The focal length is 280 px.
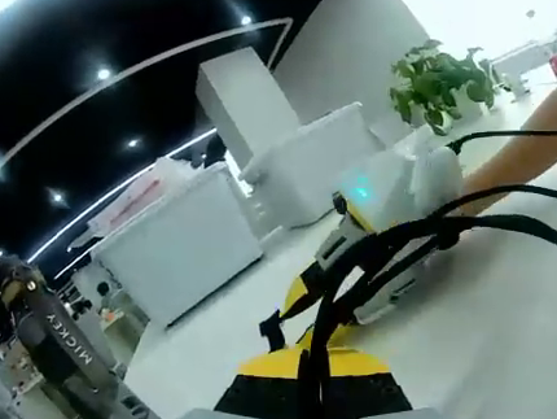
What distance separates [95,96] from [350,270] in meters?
3.524

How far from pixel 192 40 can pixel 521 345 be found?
135.80 inches

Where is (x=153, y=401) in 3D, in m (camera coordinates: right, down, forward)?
(-0.190, 0.268, 0.289)

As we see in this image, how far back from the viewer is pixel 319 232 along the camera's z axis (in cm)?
62.6

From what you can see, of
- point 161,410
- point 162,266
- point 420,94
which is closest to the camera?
point 161,410

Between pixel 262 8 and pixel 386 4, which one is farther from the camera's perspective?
pixel 262 8

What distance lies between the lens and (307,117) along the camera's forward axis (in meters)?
4.218

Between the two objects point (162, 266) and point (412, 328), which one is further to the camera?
point (162, 266)

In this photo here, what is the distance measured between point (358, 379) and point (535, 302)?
14.2 cm

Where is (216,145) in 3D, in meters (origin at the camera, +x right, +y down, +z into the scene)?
(-1.236, -1.245, 5.233)

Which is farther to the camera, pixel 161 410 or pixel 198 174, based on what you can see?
pixel 198 174

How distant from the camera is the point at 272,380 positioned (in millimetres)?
75

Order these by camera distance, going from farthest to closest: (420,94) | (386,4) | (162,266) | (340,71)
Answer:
1. (340,71)
2. (386,4)
3. (420,94)
4. (162,266)

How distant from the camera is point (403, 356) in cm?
15.8

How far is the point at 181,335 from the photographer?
51.1cm

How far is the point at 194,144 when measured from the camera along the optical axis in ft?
16.978

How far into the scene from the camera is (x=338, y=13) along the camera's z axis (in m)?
2.600

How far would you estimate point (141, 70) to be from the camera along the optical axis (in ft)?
8.837

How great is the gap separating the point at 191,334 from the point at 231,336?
16.6cm

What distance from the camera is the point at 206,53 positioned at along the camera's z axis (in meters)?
3.086

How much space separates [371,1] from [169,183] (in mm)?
2879

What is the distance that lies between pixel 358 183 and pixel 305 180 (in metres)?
0.578

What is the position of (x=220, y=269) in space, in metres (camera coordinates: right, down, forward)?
(-0.151, 0.152, 0.684)
